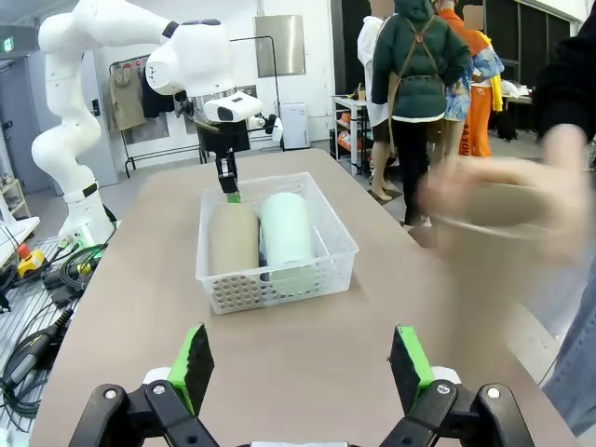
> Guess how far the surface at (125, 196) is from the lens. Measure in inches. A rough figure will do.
About 131 in.
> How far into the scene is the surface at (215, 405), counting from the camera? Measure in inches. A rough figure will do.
About 13 in.
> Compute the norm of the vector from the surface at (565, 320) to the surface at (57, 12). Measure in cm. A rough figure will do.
About 578 cm.
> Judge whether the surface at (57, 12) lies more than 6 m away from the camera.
No.
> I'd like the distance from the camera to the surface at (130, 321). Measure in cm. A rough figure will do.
About 44 cm.
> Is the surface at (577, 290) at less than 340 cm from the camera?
Yes.
